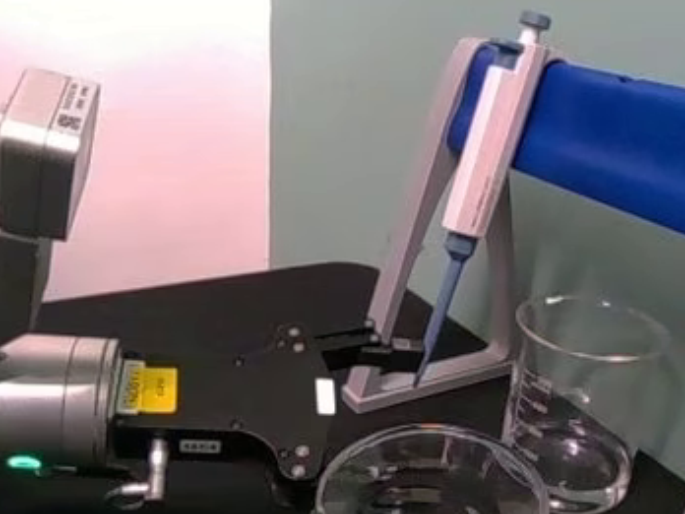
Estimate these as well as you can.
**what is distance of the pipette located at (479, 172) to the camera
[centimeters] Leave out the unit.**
47.1

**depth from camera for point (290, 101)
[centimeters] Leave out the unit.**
103.4

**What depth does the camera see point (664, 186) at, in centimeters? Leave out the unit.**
39.0

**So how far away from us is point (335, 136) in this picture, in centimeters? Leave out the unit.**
93.4

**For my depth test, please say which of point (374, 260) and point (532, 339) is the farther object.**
point (374, 260)

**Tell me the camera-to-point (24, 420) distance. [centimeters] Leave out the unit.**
32.2

